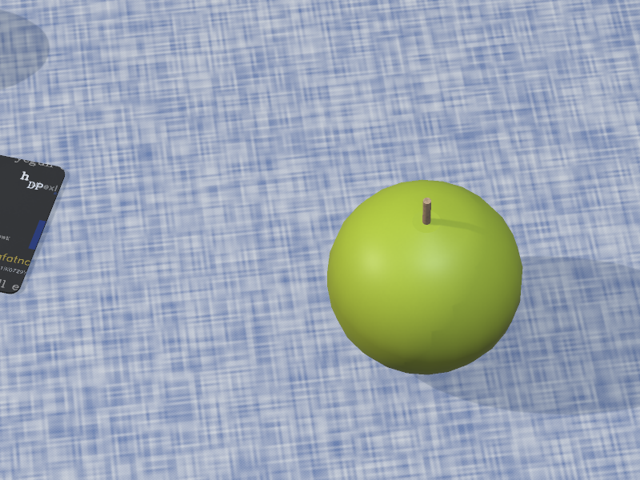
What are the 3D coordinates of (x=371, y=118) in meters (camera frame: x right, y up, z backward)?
(0.017, 0.041, -0.984)

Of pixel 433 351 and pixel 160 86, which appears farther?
pixel 160 86

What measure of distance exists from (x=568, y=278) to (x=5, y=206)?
0.187m

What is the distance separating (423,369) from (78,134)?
0.525 ft

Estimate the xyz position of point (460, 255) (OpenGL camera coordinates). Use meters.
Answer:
(0.042, -0.005, -0.881)

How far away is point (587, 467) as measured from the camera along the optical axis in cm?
89.7

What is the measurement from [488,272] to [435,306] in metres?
0.020

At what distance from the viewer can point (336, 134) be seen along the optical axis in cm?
98.0

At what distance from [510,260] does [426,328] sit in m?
0.035

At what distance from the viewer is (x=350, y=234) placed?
0.894 m

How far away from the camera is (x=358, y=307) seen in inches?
34.93

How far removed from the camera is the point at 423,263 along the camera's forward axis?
2.883 feet

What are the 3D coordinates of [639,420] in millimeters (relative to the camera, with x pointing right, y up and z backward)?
(100, -56, -908)

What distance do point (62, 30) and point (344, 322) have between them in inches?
7.00

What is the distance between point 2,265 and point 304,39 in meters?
0.139

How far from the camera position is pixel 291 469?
35.34 inches

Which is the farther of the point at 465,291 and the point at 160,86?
the point at 160,86

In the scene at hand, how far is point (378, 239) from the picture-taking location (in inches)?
34.85

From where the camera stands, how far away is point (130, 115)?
0.986 m

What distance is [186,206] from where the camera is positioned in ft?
3.154

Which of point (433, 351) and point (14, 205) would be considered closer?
point (433, 351)
